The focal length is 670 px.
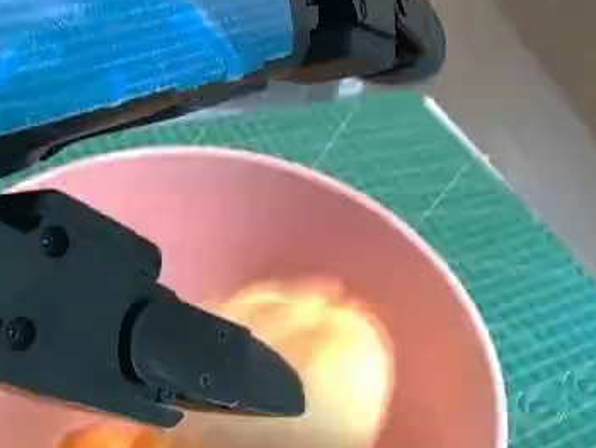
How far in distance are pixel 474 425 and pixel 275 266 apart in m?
0.11

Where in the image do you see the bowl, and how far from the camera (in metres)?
(458,307), 0.243 metres

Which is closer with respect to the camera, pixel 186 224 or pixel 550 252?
pixel 186 224

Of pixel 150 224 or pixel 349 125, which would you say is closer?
pixel 150 224

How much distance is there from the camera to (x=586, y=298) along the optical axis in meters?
0.40

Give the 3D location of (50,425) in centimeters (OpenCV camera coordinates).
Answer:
(-8.9, 7.3, 23.9)

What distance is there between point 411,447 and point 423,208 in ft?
0.72

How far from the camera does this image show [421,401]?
0.24 metres

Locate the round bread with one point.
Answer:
(320,379)

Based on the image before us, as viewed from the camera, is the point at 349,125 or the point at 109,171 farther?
the point at 349,125

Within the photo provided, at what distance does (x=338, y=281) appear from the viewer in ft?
0.91

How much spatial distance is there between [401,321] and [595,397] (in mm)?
154

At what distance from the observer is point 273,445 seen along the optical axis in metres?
0.19

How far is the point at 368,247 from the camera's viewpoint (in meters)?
0.27

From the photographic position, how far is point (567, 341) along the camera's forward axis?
1.211 feet

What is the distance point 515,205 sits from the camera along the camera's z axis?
0.45 meters

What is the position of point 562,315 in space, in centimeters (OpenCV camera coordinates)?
(15.4, 5.4, 38.4)

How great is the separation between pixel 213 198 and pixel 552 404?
0.20 meters

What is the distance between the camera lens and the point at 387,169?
45.5cm
